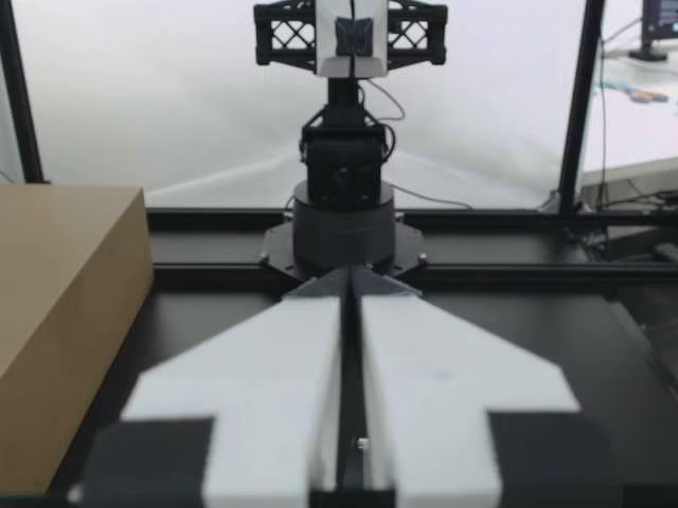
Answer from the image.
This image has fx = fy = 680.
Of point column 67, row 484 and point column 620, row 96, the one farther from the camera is point column 620, row 96.
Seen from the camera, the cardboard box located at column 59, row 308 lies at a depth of 0.529 metres.
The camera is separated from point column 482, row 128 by 0.981 metres.
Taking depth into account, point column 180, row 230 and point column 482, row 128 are 0.452 metres apart.
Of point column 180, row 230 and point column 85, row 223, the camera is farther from point column 180, row 230.
